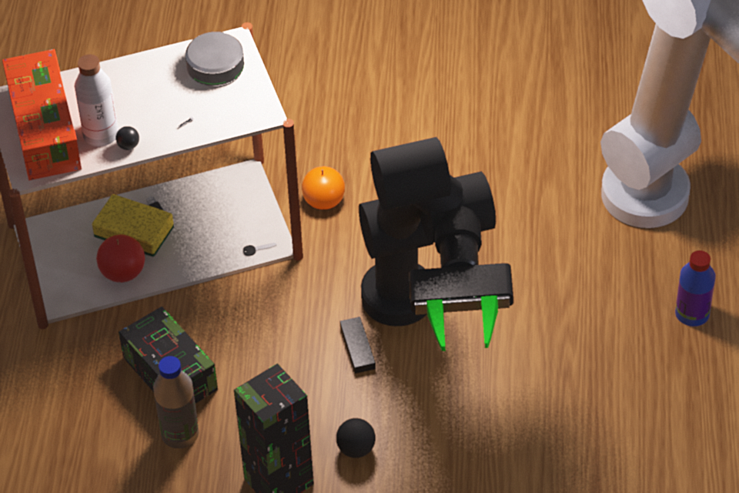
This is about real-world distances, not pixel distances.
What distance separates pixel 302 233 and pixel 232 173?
16.5cm

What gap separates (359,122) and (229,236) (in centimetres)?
31.7

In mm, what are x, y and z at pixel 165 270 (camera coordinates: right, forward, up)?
(-312, 3306, -37)

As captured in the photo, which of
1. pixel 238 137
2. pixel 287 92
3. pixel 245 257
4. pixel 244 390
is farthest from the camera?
pixel 287 92

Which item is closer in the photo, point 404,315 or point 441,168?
point 441,168

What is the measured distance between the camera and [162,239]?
3334mm

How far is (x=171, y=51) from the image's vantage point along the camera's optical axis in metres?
3.201

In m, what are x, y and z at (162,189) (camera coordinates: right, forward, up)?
(-0.327, 3.414, 0.089)

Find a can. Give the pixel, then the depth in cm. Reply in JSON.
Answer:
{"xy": [215, 58], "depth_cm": 313.9}

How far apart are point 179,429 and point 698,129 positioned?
0.907 m

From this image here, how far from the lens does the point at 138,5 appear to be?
12.142ft

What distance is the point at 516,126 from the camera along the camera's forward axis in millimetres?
3496

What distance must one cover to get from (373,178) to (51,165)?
45.6 centimetres

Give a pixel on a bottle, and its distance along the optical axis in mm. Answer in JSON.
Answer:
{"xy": [95, 102], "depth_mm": 3012}

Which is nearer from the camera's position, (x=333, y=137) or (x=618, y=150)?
(x=618, y=150)

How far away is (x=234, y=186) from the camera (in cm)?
341.6

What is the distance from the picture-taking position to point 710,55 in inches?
141.40

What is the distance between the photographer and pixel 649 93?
315.9cm

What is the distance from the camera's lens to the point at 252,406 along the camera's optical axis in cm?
288.2
